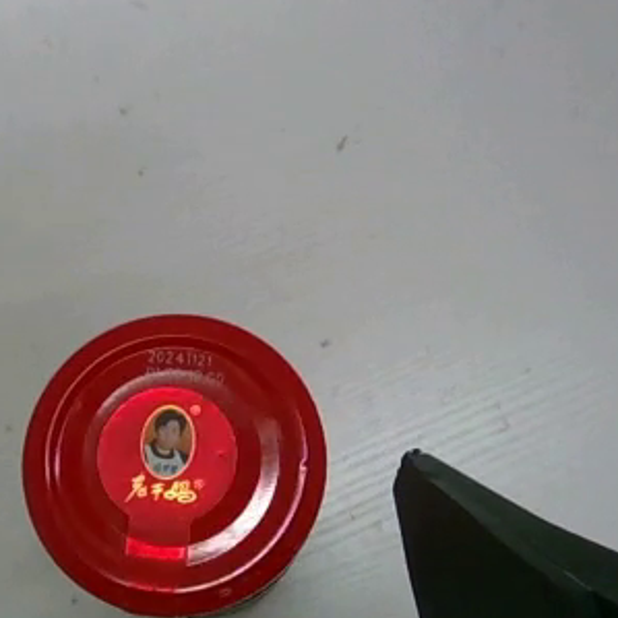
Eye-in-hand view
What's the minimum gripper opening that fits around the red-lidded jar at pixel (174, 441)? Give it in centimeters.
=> 6.5 cm
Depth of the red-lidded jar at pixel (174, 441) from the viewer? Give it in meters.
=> 0.175 m
